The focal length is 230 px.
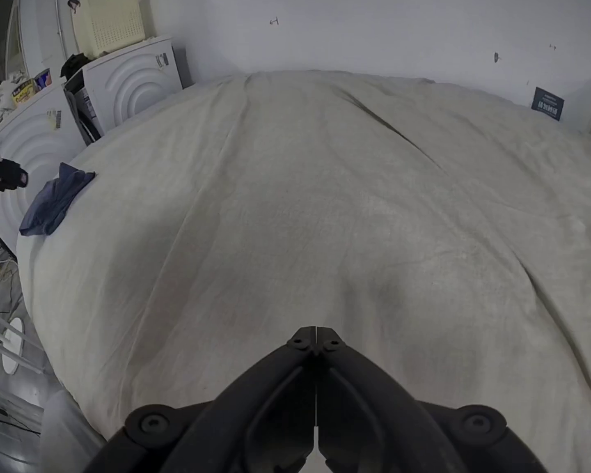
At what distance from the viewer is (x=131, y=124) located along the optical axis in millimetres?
661

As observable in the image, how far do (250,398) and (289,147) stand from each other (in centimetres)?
32.3

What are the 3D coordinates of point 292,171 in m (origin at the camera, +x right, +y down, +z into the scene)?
(-0.005, -0.082, 0.286)

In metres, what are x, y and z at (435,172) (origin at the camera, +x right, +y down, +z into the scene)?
(0.177, -0.081, 0.254)

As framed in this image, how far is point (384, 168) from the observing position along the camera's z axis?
10.56 inches

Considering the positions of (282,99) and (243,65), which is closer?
(282,99)

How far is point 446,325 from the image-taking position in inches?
5.71

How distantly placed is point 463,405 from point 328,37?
1.17m

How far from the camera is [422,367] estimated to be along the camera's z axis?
130 mm

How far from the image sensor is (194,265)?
8.27 inches

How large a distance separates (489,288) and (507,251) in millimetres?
54

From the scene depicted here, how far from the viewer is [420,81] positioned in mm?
613

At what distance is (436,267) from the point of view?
6.92 inches

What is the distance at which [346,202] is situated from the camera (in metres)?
0.24

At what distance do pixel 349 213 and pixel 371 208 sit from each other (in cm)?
2.5

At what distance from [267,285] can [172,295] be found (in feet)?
0.30

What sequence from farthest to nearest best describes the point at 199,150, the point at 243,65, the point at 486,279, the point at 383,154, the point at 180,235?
the point at 243,65, the point at 199,150, the point at 383,154, the point at 180,235, the point at 486,279

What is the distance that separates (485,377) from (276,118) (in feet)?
1.58

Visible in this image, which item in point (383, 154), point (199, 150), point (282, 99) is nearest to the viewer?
point (383, 154)

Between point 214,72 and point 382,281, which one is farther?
point 214,72

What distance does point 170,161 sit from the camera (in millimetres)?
360

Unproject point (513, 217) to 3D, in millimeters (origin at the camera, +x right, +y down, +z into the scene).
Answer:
(254, -19, 191)

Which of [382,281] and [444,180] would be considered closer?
[382,281]
